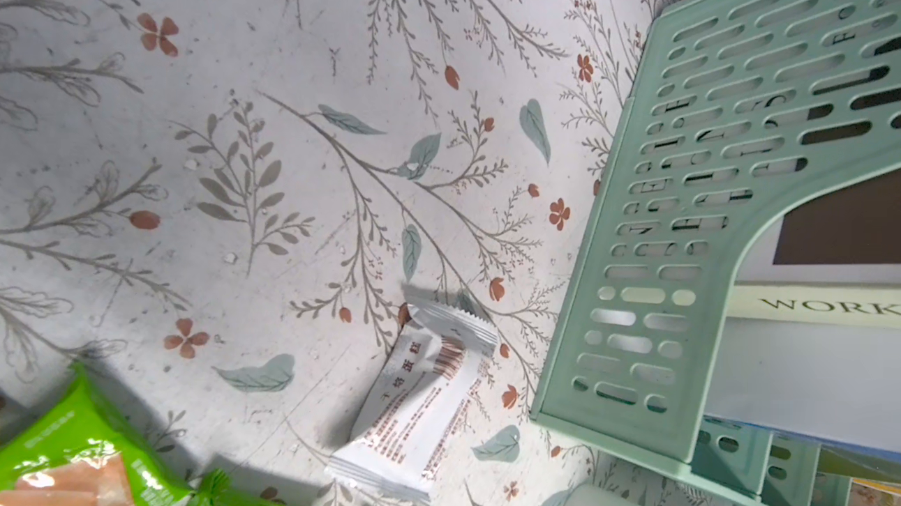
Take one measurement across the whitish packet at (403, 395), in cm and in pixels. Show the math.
Actual span: about 3.8 cm
Endpoints: (374, 383), (455, 418)
Span in pixels = sqrt((455 - 374)^2 + (418 - 383)^2) = 88 px
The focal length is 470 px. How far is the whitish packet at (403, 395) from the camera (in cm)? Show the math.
Distance from the camera = focal length * actual span / span in pixels = 470 * 3.8 / 88 = 20.3 cm
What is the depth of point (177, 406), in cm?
16.1
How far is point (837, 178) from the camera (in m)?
0.189
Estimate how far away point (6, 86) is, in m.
0.131
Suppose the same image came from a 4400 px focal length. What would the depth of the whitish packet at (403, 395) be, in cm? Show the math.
Distance from the camera = focal length * actual span / span in pixels = 4400 * 3.8 / 88 = 190.0 cm
